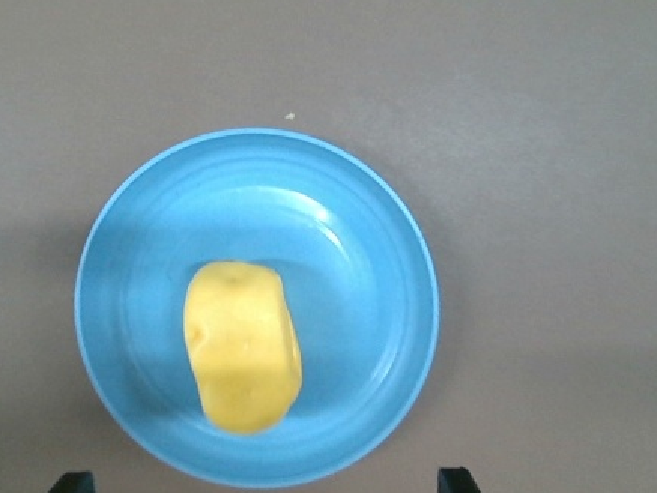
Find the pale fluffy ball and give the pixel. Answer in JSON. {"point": null}
How far from the camera would you say the spot at x=200, y=23 is? Answer in m. Answer in JSON. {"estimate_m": 0.321}
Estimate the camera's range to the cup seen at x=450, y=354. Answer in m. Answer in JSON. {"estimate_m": null}
Locate a potato and estimate the distance from the camera (m). Answer in JSON. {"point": [242, 347], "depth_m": 0.284}
Is the spot at x=605, y=35 in excess of 0.7 m from the lens? Answer in JSON. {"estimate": false}
Find a plate. Give the pixel, then the depth in m. Answer in JSON. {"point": [394, 253], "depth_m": 0.317}
